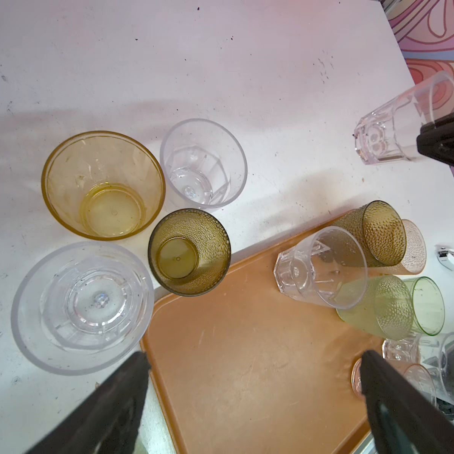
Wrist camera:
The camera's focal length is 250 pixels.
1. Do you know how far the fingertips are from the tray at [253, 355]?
23.3 cm.
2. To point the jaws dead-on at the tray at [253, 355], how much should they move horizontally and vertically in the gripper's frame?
Right by 0.2 cm and down by 18.2 cm.
